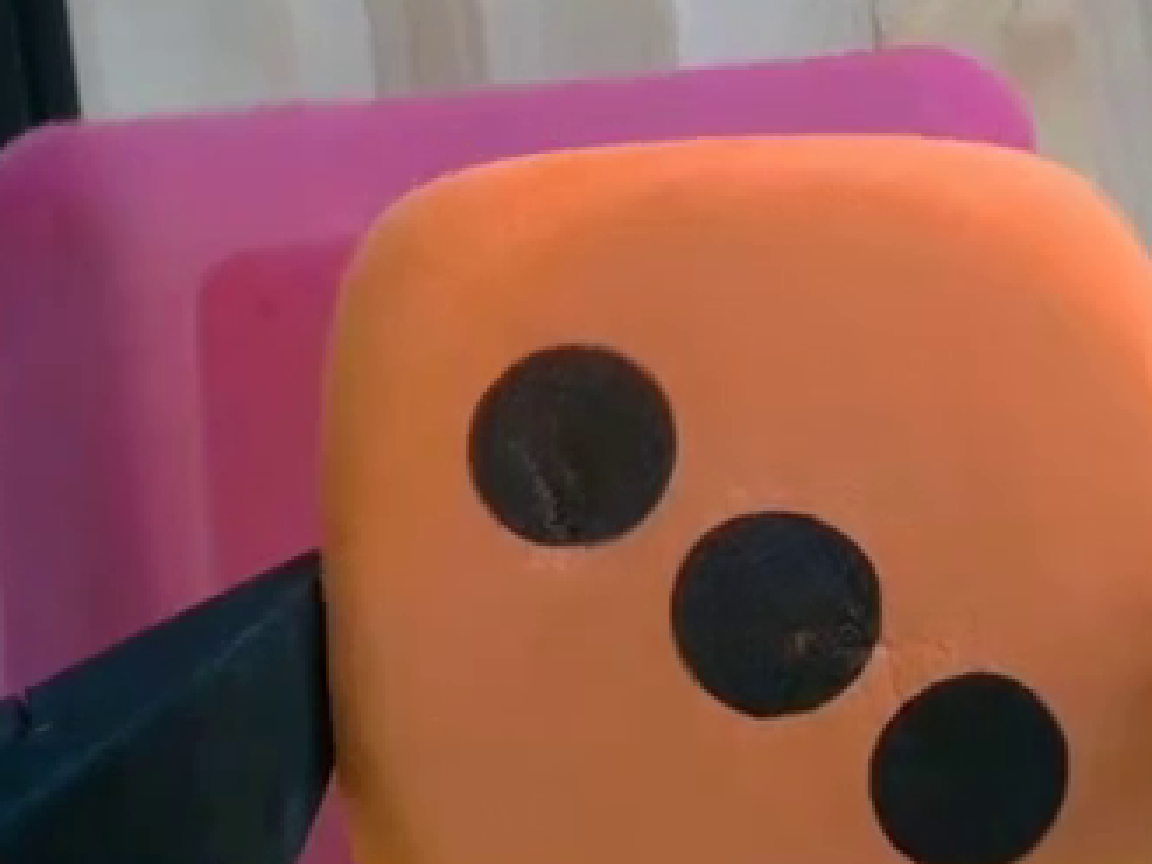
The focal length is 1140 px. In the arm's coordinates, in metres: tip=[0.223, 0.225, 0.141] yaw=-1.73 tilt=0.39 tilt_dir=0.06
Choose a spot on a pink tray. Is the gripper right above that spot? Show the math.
Pink tray: pixel (162, 229)
Where the gripper would land: (802, 604)
Gap right in the image ≈ -0.120 m
Gap up in the image ≈ 0.055 m
Image right, in the arm's axes = (cos(yaw), sin(yaw)) = (cos(-1.73), sin(-1.73)) = (-0.159, -0.987)
Image up, in the arm's axes = (-sin(yaw), cos(yaw)) = (0.987, -0.159)
Move = gap right × image right + gap up × image up = -0.120 × (-0.159, -0.987) + 0.055 × (0.987, -0.159) = (0.073, 0.110) m
Target = tip + move = (0.223, 0.225) + (0.073, 0.110) = (0.296, 0.335) m
Distance to move = √(0.073² + 0.110²) = 0.132 m
Lined up (within 0.02 m)? 0.132 ≥ 0.02, so no
